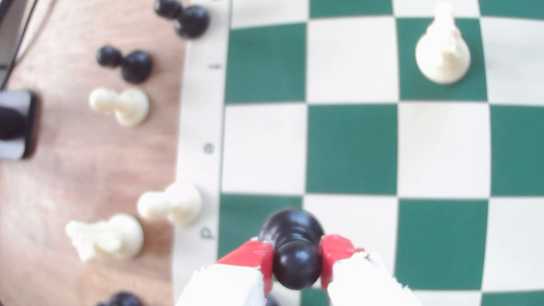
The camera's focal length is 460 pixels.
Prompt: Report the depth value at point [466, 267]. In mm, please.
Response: Roughly 155 mm.

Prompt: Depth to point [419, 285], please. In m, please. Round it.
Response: Roughly 0.16 m.

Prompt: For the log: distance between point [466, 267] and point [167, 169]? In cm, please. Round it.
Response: Roughly 14 cm.

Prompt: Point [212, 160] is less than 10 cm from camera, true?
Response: No.

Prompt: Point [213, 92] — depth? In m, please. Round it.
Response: Roughly 0.20 m.

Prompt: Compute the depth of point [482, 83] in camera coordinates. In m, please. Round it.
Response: Roughly 0.16 m.

